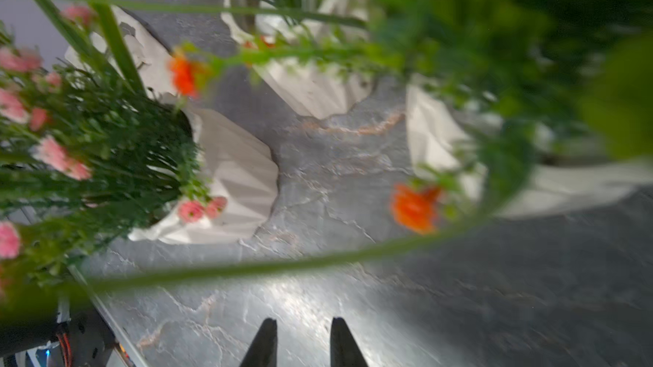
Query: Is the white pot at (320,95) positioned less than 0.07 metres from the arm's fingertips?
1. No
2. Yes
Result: 1
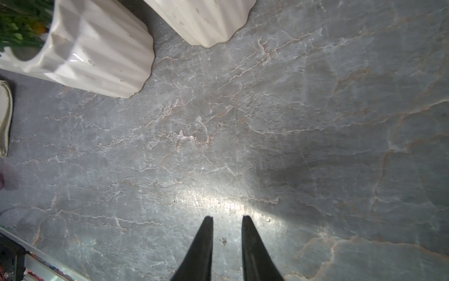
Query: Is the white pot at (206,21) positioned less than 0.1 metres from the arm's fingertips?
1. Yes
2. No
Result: 2
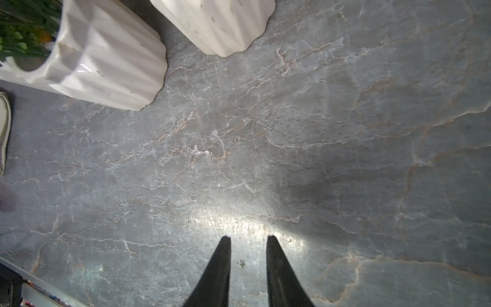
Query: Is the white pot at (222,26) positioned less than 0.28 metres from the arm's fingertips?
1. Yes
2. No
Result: 1
